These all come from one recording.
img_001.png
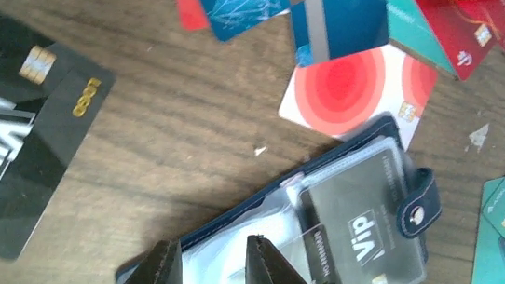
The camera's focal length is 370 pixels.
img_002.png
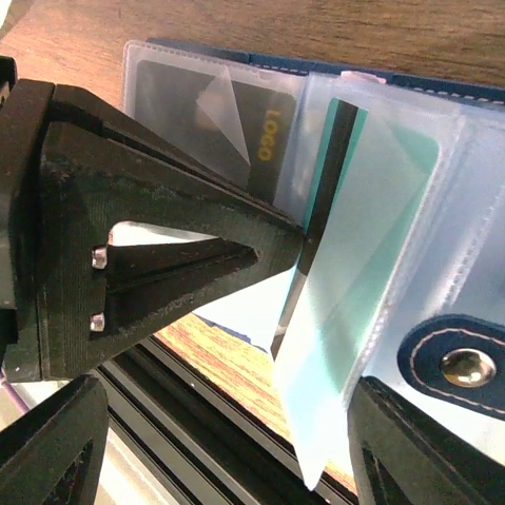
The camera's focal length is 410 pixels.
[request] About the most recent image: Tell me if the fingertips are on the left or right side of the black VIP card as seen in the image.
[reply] Right.
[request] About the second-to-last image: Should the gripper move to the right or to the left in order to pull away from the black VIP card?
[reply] Right.
